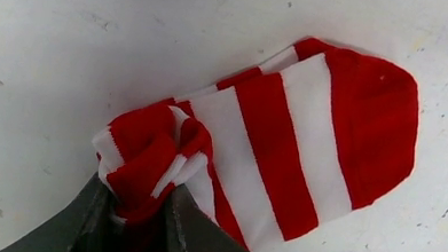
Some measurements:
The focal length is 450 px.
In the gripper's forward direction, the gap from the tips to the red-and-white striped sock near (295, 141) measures 20 mm.
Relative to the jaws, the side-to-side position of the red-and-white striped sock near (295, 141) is 55 mm to the right.
